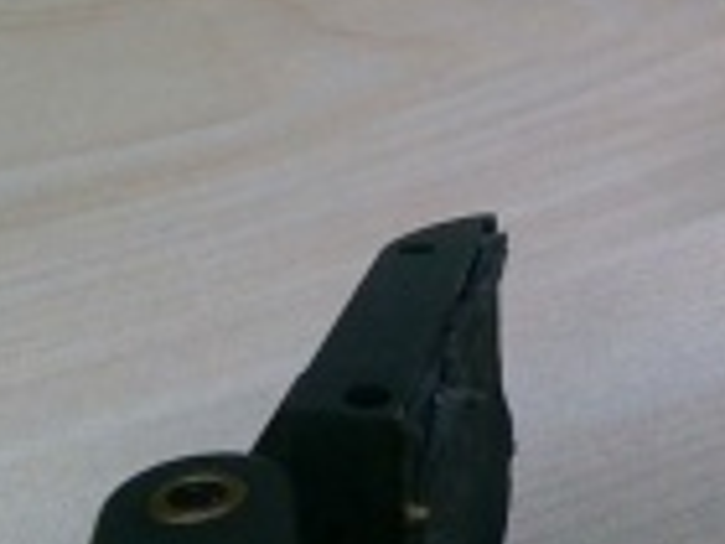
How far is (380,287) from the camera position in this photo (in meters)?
0.091

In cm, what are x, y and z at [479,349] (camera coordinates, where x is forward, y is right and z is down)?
(9.2, 1.0, 0.6)

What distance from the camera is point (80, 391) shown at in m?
0.160

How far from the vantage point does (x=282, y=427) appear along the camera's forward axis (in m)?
0.076

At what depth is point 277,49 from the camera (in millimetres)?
189

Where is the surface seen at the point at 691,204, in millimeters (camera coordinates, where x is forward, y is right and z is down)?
(165, 50, -10)

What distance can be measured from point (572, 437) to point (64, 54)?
4.03 inches

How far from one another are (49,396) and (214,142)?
0.147ft

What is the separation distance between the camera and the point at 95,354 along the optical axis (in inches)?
6.38

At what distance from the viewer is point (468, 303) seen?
89mm

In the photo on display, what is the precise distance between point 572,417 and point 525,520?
0.016 metres

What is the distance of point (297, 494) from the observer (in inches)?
3.00

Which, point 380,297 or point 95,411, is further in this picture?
point 95,411

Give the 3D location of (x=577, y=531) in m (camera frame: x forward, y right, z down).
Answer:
(0.141, 0.027, 0.033)

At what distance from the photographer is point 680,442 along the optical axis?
145mm

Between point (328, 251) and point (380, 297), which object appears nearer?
point (380, 297)

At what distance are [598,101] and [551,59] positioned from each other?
0.45 inches

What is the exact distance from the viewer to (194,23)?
19.3 centimetres

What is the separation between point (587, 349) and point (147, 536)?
3.73 inches

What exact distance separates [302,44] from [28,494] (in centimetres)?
8.0
